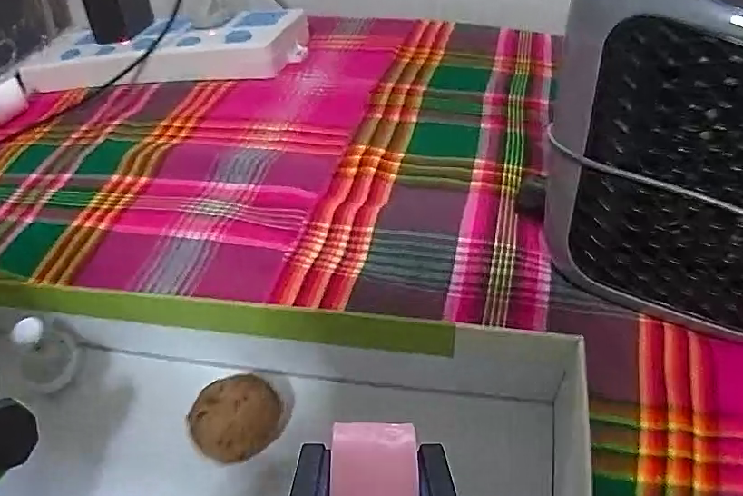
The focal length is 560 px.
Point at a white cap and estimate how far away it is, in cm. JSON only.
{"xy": [29, 333], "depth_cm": 17.4}
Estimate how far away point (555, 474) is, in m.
0.16
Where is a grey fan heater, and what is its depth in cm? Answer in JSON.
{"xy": [724, 167], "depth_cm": 13.7}
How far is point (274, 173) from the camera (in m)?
0.27
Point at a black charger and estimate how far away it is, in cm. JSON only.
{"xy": [115, 0], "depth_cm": 34.3}
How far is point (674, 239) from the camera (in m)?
0.16
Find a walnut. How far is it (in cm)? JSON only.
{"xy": [239, 417], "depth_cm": 15.9}
